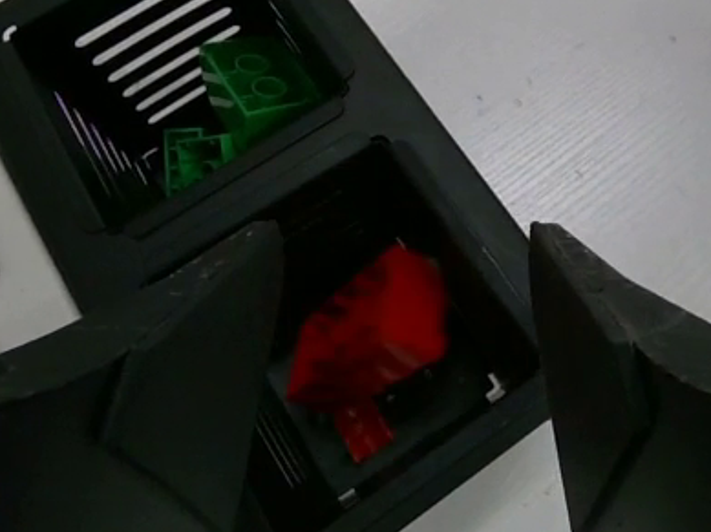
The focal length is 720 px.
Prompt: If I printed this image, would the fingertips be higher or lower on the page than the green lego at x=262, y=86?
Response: Lower

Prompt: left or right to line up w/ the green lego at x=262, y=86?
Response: left

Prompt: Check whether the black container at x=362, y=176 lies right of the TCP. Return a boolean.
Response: False

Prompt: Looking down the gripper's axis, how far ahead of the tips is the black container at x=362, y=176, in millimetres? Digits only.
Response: 48

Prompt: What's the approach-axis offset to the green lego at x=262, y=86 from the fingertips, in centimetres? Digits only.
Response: 10.8

